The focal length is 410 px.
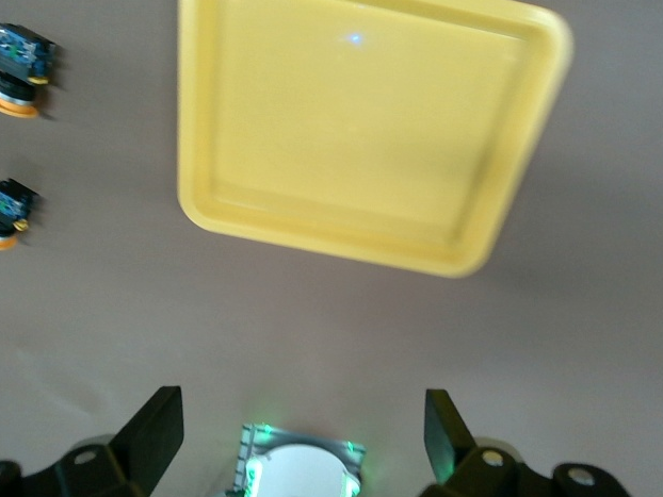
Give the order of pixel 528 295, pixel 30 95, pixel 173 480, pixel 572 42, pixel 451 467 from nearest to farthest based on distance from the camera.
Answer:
pixel 451 467
pixel 572 42
pixel 30 95
pixel 528 295
pixel 173 480

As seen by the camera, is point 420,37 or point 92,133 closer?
point 420,37

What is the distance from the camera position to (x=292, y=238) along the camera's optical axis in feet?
1.487

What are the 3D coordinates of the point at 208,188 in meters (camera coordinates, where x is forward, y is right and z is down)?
(0.457, -0.136, -0.066)

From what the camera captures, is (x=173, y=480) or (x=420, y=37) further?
(x=173, y=480)

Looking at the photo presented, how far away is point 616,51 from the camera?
14.65 inches

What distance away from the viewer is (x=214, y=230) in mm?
452

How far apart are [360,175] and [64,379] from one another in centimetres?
53.6

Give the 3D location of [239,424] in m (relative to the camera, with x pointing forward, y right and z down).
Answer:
(0.633, -0.142, 0.271)

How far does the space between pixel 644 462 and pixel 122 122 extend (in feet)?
2.797

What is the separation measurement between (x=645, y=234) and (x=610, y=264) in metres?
0.047

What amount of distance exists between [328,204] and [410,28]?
0.191m

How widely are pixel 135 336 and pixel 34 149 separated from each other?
0.263m

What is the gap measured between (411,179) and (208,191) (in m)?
0.223

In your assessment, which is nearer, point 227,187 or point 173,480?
point 227,187

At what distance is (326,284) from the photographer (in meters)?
0.507

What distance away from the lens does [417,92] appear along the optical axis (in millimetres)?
400

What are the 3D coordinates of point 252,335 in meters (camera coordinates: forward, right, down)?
(0.551, -0.106, 0.117)

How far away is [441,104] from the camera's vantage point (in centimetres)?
40.4

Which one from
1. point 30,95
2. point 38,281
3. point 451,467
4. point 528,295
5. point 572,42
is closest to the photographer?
point 451,467

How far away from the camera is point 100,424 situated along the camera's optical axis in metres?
0.655

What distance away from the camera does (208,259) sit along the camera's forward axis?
501 mm

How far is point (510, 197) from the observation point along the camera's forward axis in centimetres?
44.1
